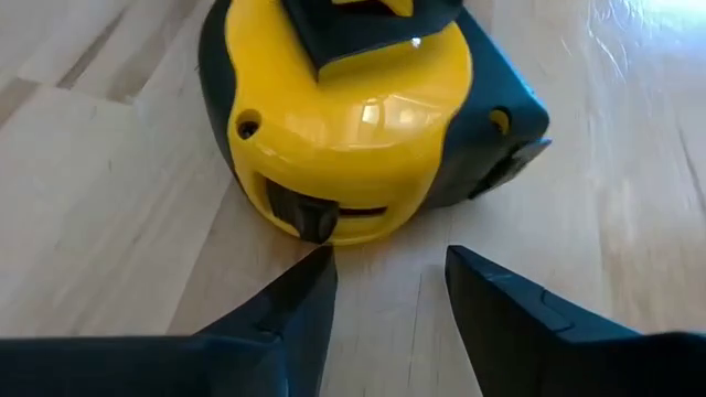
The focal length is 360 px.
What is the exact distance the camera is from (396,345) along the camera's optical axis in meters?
0.101

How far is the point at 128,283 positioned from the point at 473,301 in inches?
3.62

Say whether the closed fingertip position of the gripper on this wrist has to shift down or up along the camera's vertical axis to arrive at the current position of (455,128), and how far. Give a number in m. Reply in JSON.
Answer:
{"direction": "up", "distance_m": 0.035}

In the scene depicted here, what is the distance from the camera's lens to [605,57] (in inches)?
6.54

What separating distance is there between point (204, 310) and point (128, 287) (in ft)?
0.072

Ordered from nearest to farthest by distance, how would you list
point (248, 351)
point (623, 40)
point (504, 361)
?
point (248, 351)
point (504, 361)
point (623, 40)

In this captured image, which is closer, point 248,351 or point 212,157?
point 248,351

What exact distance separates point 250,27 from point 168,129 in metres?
0.053

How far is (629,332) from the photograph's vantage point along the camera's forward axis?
0.058 meters

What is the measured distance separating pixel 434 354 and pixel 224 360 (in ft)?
0.251

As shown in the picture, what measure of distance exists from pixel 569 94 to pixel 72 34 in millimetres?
198

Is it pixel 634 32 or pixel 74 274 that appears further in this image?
pixel 634 32

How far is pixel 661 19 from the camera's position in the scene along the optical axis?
0.186 metres

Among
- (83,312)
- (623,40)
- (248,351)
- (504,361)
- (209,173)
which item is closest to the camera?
(248,351)

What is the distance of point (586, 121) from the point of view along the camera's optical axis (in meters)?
0.148

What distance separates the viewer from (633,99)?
6.18 inches

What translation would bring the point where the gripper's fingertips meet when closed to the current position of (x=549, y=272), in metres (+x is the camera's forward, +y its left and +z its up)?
(0.008, -0.052, -0.005)

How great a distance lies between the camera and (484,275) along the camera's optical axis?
82 millimetres

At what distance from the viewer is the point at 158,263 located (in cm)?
10.1

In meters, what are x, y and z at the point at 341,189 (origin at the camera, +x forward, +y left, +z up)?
(0.082, 0.004, 0.003)

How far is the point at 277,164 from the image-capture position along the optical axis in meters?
0.079

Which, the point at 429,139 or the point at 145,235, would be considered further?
the point at 145,235

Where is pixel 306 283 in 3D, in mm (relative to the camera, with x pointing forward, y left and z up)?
(79, 12, -19)

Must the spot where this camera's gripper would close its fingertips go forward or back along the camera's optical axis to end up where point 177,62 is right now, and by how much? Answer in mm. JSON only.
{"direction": "forward", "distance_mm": 22}

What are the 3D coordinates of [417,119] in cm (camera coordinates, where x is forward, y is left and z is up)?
(8.1, -1.3, 1.8)

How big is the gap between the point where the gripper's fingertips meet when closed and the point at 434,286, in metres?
0.015

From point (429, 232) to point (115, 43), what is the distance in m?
0.133
